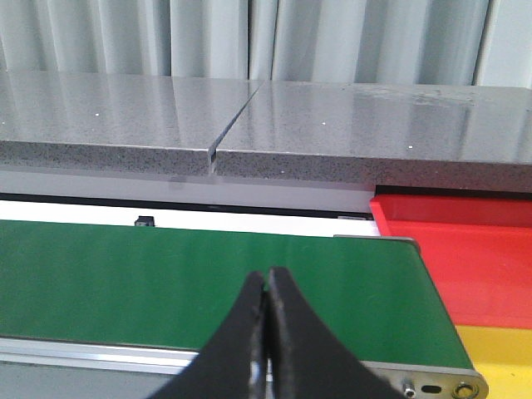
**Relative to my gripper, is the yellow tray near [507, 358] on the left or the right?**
right

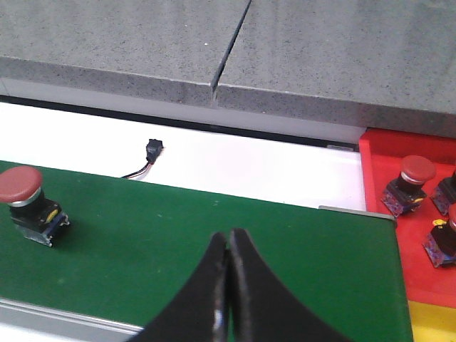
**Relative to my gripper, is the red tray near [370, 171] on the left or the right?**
right

